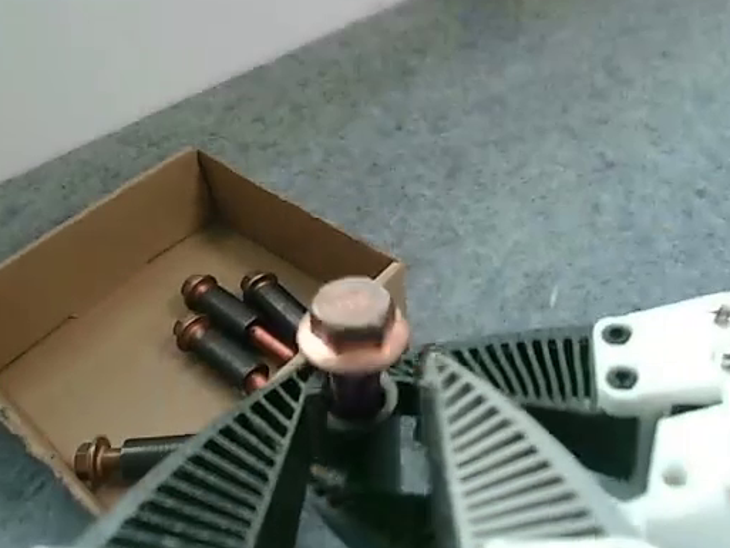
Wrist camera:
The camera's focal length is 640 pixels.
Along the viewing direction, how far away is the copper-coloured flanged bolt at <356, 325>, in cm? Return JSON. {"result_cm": 11}
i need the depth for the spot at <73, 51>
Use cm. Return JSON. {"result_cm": 42}
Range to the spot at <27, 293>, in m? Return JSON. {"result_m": 0.31}
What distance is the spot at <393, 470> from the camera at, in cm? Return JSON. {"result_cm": 14}
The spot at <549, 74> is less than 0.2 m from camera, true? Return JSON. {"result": false}
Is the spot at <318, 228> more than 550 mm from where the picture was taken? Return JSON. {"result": false}
